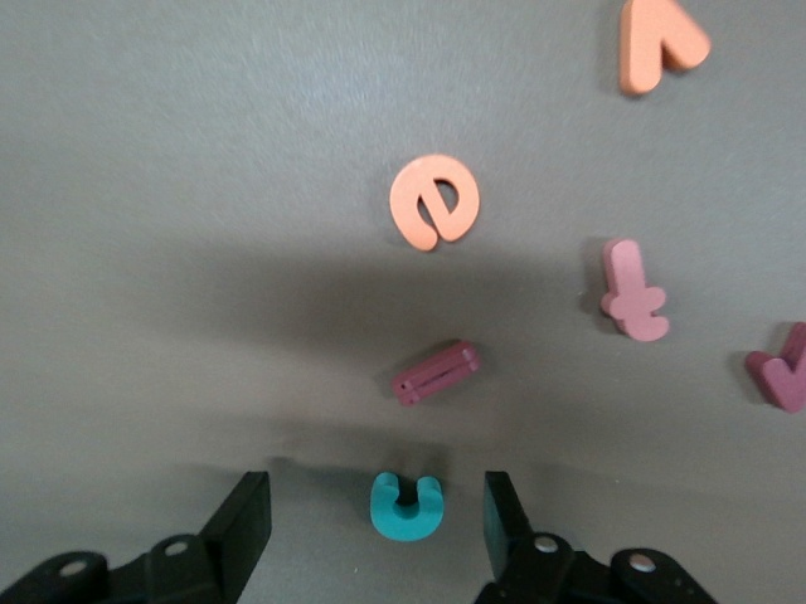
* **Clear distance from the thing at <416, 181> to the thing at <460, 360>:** 1.2 inches
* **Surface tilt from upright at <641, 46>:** 88°
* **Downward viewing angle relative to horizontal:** 77°
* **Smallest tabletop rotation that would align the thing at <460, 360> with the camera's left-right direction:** 30°
